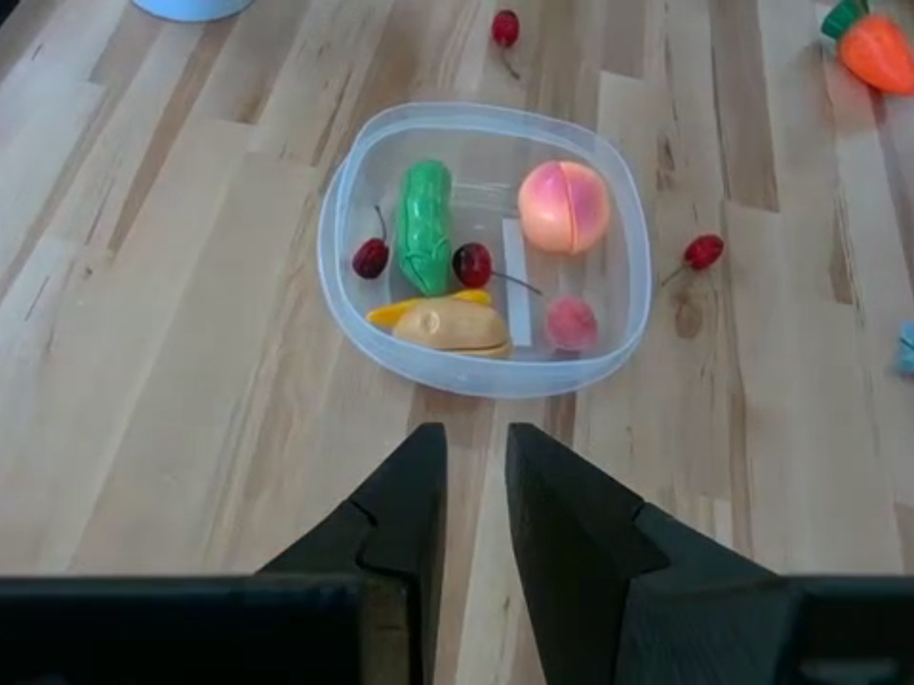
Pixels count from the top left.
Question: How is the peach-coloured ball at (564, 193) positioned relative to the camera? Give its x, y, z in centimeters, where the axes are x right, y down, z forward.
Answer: (7.3, -8.6, 33.8)

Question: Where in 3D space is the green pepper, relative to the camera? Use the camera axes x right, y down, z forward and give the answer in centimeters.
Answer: (-0.4, -7.1, 33.2)

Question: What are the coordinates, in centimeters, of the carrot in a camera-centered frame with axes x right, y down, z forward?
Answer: (34.6, -23.9, 47.8)

